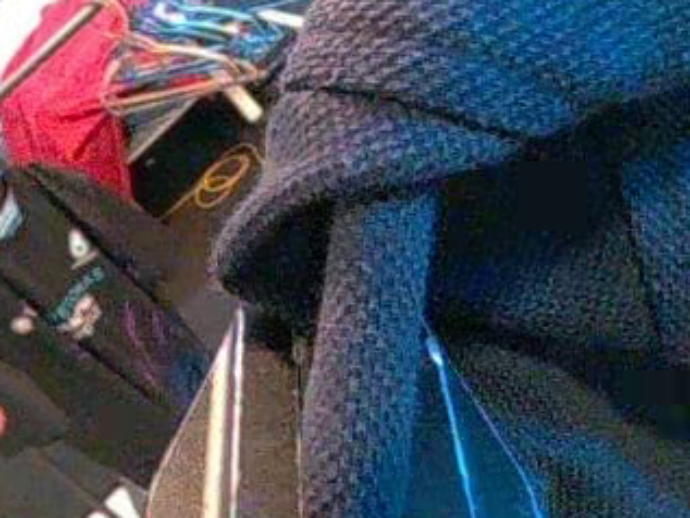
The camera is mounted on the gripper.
1. Report the depth value at the spot at pixel (495, 384). Measure in centimeters.
approx. 10.5 centimeters
2. what depth is the spot at pixel (641, 329) at
Measure in centimeters.
approx. 9.7 centimeters
3. Find which of the spot at pixel (601, 159) and the spot at pixel (493, 109) lies farther from the camera.
the spot at pixel (601, 159)
